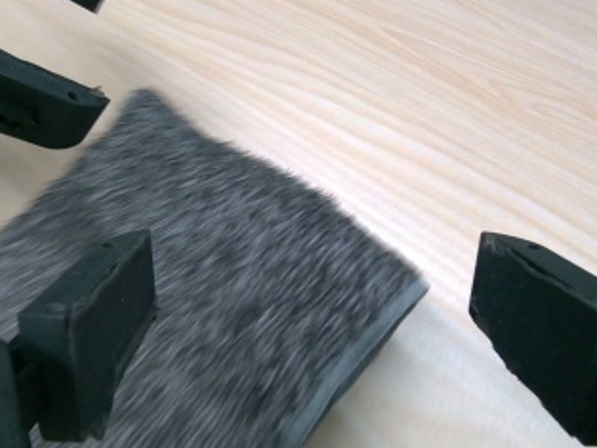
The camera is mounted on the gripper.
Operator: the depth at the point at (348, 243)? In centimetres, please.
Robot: 13.6 centimetres
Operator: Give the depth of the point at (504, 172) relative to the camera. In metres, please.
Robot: 0.209 metres
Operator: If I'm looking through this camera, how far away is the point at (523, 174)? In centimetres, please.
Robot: 20.9 centimetres
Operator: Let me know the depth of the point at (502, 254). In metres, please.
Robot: 0.087 metres
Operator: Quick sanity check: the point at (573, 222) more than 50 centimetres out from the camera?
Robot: no
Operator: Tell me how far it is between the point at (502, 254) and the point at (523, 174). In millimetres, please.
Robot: 143 millimetres
